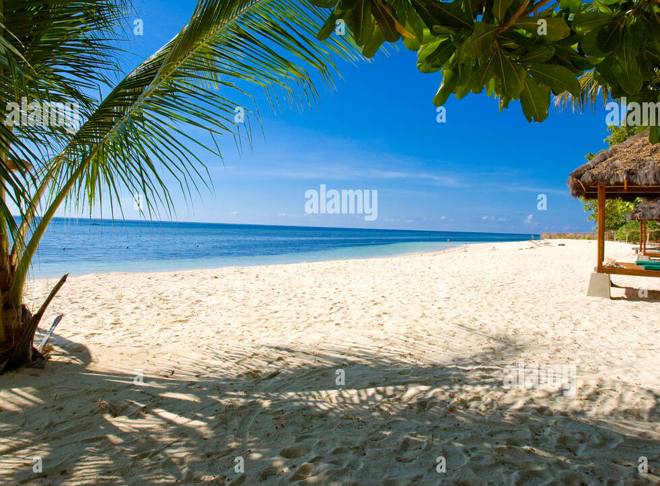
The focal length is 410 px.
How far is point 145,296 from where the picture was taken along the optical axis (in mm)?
7436

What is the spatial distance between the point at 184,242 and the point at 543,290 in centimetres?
3362

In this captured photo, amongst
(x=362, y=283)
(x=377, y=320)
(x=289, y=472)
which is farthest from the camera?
(x=362, y=283)

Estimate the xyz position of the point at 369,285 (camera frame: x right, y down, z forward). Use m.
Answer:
(0.85, 0.92, 8.80)

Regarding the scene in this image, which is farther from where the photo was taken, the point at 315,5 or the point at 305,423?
the point at 305,423

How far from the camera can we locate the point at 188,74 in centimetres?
300

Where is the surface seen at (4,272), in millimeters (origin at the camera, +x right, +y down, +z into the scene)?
(-2535, 233, 3265)

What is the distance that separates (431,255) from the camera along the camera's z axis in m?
22.3

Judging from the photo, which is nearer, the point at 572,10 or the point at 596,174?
the point at 572,10

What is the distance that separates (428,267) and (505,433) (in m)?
10.7

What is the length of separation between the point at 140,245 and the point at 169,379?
30812 millimetres

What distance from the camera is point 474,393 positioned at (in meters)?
3.08

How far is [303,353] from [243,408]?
131cm

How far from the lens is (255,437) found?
2.48 metres

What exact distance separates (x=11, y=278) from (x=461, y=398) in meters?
3.62

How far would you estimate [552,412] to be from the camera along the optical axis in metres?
2.75

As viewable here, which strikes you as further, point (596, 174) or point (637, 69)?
point (596, 174)

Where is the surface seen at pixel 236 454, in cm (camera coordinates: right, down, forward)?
(-51, 117, 230)

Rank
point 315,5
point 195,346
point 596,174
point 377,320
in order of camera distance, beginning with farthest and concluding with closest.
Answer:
point 596,174 > point 377,320 > point 195,346 > point 315,5

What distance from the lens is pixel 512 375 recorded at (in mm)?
3427

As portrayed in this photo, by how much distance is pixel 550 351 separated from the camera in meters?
4.15

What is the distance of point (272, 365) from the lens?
3813 millimetres

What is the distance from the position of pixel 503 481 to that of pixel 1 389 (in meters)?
3.49
